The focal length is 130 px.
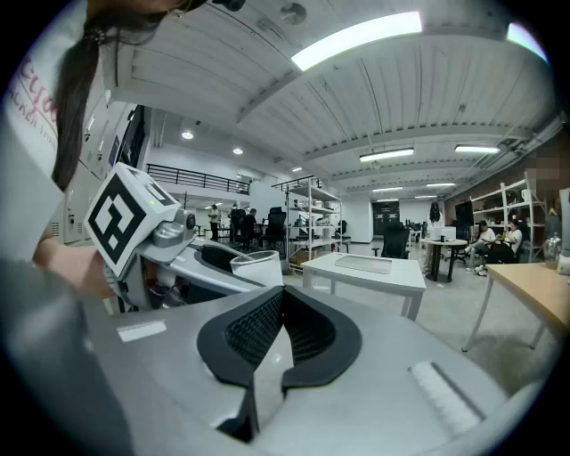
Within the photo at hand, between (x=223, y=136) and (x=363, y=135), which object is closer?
(x=363, y=135)

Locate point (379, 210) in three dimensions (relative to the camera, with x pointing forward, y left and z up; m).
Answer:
(4.697, -3.758, 0.606)

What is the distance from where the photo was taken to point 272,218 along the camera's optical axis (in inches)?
98.65

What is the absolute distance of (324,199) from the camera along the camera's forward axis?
301.3 cm

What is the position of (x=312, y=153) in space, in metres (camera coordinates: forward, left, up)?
(2.321, -0.503, 1.355)

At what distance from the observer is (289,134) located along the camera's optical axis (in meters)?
1.870

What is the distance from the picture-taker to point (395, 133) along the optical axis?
138.6cm

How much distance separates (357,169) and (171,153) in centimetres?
642.1

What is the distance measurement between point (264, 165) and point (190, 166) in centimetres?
347.7

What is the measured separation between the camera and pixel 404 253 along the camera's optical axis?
1413 mm

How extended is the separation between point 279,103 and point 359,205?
4764 millimetres

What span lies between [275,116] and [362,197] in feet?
15.162

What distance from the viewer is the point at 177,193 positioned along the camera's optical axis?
14.217ft

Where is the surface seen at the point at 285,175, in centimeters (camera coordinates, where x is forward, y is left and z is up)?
(722.8, -0.8, 283.9)

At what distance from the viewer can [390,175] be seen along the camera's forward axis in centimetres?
305.5

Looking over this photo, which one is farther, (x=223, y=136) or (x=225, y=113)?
(x=223, y=136)

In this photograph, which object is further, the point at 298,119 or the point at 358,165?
the point at 358,165

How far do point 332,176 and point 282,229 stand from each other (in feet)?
7.662

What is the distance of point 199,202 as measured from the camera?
5383mm

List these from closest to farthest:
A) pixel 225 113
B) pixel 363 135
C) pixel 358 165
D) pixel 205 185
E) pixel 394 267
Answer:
1. pixel 394 267
2. pixel 225 113
3. pixel 363 135
4. pixel 358 165
5. pixel 205 185

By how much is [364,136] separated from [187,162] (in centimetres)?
595.5

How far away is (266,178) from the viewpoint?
7.123 metres

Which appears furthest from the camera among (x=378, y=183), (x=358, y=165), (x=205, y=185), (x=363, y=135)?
(x=205, y=185)
